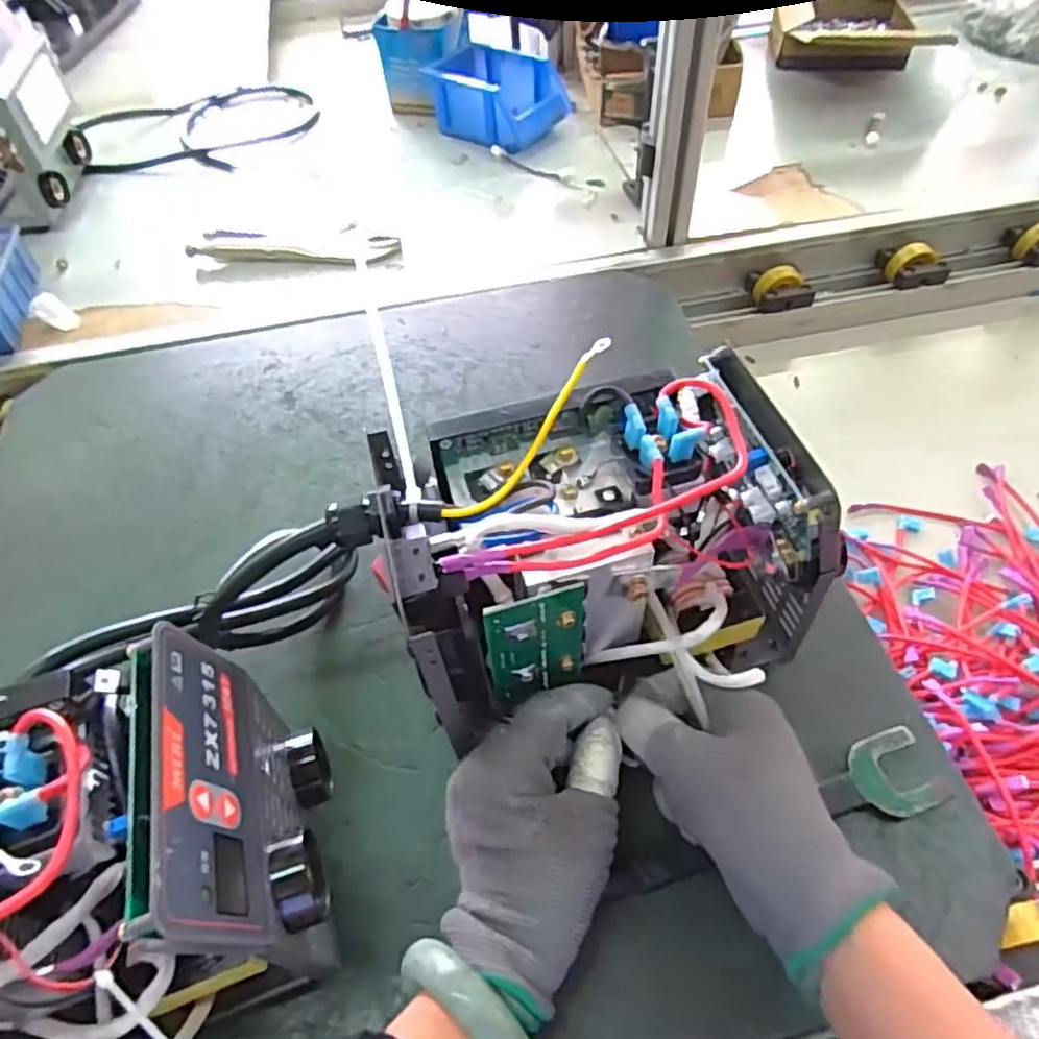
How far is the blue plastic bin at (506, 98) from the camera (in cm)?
85.1
